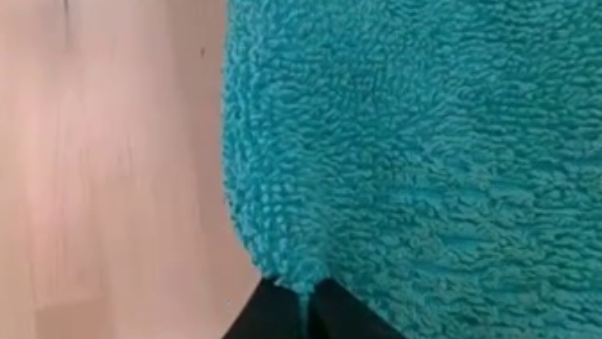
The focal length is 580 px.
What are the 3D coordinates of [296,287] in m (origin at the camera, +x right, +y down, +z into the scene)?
(-0.001, 0.020, 0.098)

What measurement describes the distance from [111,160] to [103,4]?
0.188ft

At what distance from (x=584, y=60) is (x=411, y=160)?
35mm

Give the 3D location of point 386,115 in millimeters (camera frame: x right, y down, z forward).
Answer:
(17, -11, 121)

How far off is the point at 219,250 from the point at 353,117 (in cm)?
7.1

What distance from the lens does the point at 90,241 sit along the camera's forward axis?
0.203 meters

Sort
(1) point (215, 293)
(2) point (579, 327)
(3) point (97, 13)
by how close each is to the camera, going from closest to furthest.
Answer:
(2) point (579, 327) → (1) point (215, 293) → (3) point (97, 13)

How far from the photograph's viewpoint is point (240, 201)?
0.113 meters

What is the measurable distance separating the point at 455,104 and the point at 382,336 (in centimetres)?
5.7

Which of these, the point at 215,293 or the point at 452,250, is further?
the point at 215,293

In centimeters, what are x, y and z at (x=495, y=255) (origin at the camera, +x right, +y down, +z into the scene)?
(3.6, 1.6, 11.0)

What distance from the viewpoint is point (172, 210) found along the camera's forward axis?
0.600 ft

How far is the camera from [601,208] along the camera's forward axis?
10.7 cm

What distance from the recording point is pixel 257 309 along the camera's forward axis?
0.285 ft

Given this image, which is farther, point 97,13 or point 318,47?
point 97,13

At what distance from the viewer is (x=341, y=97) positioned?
0.121m

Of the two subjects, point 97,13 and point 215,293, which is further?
point 97,13

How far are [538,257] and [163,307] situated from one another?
11.7cm

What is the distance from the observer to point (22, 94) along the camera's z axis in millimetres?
232

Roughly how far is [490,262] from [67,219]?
6.24 inches

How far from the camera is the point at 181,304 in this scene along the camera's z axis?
0.178 meters

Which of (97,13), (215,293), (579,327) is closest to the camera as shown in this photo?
(579,327)

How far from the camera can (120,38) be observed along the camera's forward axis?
0.663 ft
